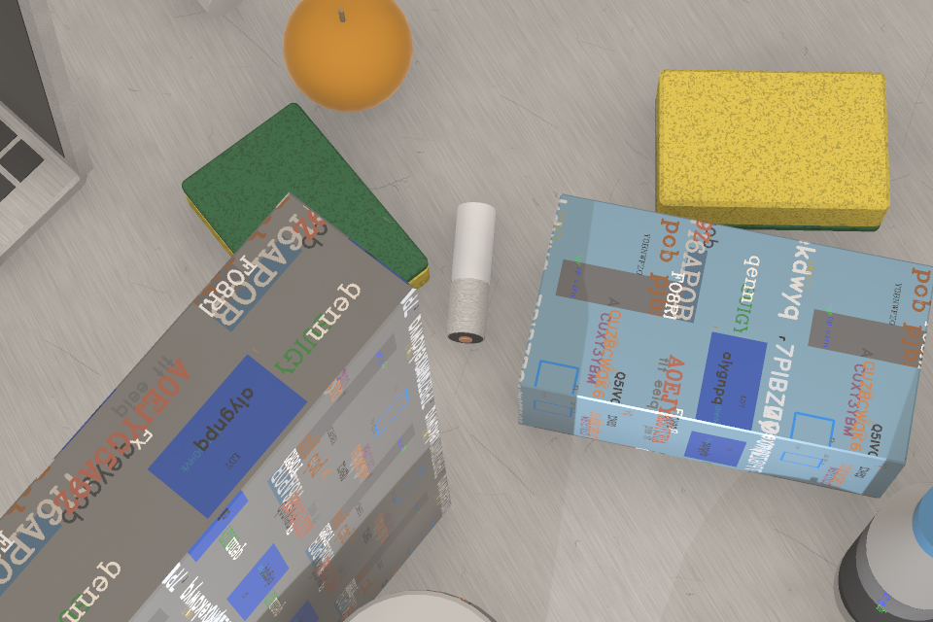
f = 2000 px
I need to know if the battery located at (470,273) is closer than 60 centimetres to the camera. No.
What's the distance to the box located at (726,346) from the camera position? Approximately 87.2 centimetres.
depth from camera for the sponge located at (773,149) Approximately 93.7 centimetres.
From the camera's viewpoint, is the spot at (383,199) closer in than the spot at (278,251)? No.
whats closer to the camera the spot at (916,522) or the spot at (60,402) The spot at (916,522).
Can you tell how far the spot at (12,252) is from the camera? Approximately 96.3 centimetres.
